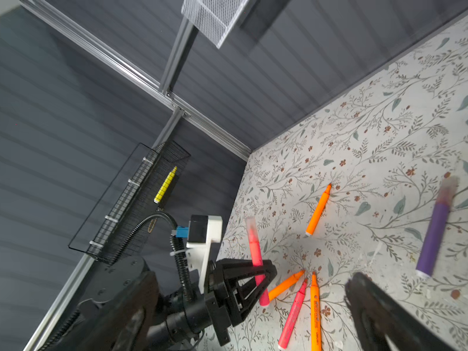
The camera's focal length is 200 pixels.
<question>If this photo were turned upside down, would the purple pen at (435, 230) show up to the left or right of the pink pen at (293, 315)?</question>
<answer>left</answer>
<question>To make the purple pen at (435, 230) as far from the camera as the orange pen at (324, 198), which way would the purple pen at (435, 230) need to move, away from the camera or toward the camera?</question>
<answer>away from the camera</answer>
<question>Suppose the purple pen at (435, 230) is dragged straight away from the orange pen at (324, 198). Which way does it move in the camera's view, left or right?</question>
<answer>right</answer>
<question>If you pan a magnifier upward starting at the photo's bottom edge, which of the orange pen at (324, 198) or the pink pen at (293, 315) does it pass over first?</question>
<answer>the pink pen</answer>
